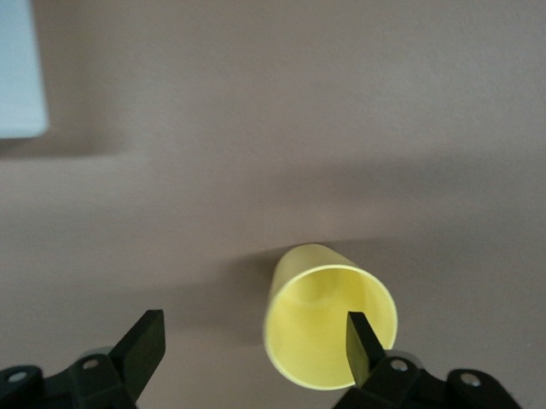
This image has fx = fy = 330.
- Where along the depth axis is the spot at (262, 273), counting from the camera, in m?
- Approx. 0.262 m
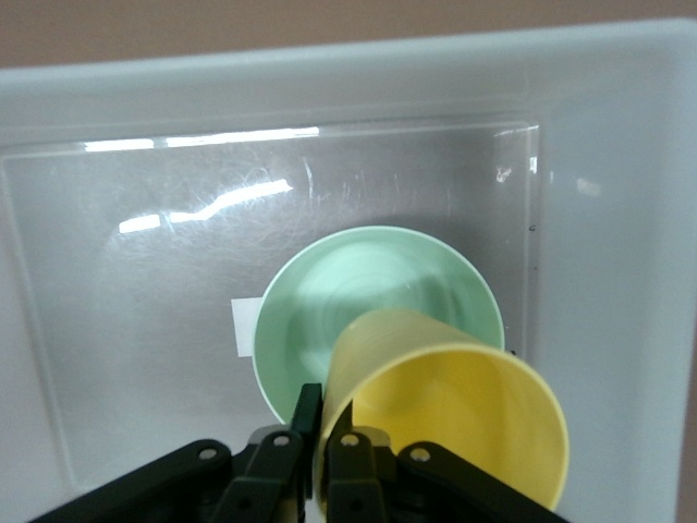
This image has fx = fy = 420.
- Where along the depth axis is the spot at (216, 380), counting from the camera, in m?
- Approx. 0.253 m
